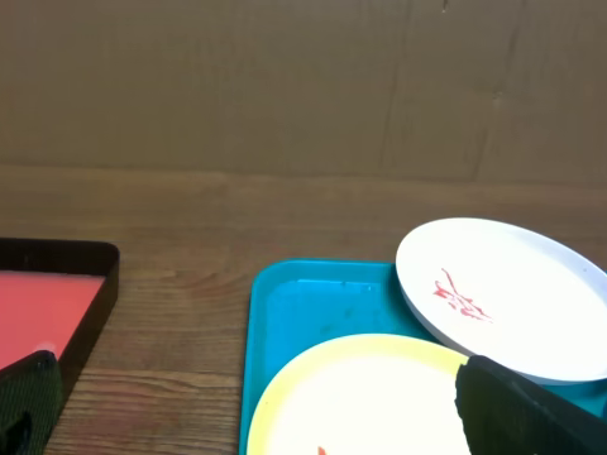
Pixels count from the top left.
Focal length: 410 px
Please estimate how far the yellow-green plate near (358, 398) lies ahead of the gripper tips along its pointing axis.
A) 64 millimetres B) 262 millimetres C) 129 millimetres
C
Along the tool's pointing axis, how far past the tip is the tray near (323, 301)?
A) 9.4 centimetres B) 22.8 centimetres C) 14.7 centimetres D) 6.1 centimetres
B
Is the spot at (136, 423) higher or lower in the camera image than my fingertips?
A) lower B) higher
A
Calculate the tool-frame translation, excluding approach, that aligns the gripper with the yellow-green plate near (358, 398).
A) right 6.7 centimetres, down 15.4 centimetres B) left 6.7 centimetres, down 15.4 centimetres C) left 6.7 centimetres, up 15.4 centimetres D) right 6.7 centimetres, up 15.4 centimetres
A
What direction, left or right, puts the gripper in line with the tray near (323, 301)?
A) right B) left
A
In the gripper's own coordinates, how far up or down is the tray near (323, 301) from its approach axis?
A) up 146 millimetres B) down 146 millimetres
B
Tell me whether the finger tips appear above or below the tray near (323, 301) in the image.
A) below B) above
A
